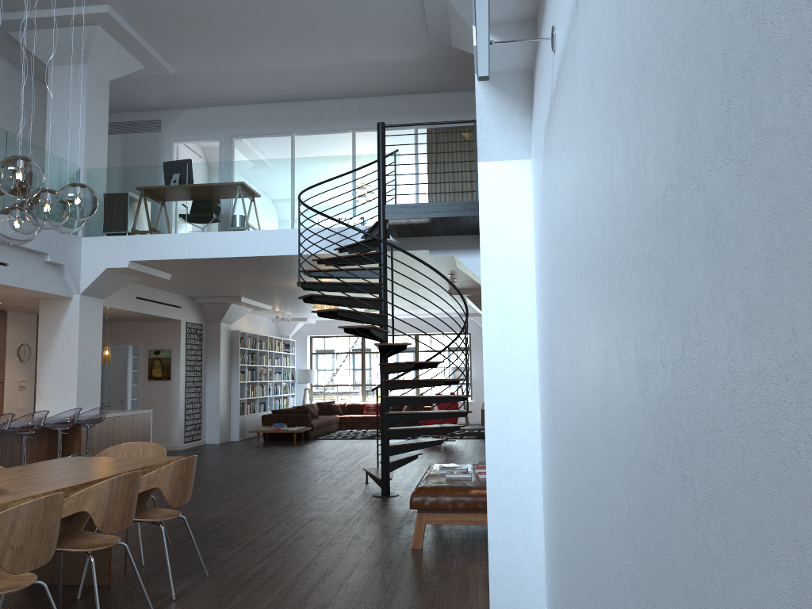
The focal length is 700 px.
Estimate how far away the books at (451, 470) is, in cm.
644.6
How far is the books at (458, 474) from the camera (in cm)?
617.7
